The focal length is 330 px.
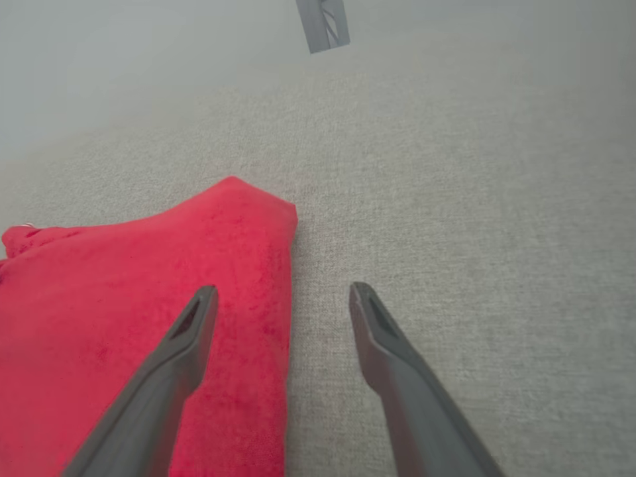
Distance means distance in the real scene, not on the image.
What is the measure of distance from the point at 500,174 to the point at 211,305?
0.14m

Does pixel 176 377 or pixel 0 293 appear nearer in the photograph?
pixel 176 377

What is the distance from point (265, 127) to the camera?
241mm

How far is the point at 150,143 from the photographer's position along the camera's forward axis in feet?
0.95

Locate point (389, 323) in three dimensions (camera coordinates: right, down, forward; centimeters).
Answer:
(1.9, 2.3, 9.0)

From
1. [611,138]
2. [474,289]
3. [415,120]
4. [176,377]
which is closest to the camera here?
[176,377]

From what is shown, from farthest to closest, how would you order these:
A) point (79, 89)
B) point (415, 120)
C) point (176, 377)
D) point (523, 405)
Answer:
point (79, 89)
point (415, 120)
point (523, 405)
point (176, 377)

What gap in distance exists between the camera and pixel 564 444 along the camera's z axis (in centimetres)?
9.5

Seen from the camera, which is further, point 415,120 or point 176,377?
point 415,120

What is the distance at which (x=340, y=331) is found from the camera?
0.13 metres

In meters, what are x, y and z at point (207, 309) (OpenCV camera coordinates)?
(-0.032, 0.020, 0.089)

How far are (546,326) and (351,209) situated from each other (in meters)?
0.09

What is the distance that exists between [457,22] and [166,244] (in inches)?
10.95

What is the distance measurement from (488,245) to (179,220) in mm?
128

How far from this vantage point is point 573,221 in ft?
0.45

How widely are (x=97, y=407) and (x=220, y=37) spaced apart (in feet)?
2.10

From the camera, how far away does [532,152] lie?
16.4cm

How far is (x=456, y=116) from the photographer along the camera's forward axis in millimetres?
193

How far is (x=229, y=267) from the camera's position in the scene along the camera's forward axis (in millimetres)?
122

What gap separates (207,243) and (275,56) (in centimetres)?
58.4

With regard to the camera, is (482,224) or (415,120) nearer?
(482,224)

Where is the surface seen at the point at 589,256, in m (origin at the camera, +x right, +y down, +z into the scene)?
(0.099, 0.007, 0.128)

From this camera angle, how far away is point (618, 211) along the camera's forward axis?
0.451ft
